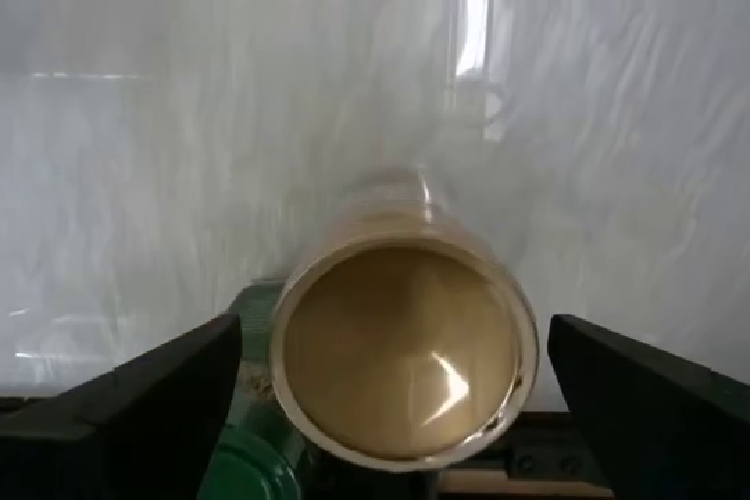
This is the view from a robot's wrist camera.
A point further along the ray from the green-lidded jar near x=246, y=445 past the tan-lidded jar near x=397, y=346 lies on which side of the tan-lidded jar near x=397, y=346, right or left?
Options: right | left
right
Suppose the image is a map with north at the top. Is the tan-lidded jar near x=397, y=346 north of the green-lidded jar near x=246, y=445?
Options: yes | no
yes
Would the green-lidded jar near x=246, y=445 have to move rightward in the picture to reach its centre?
Options: no | yes
yes
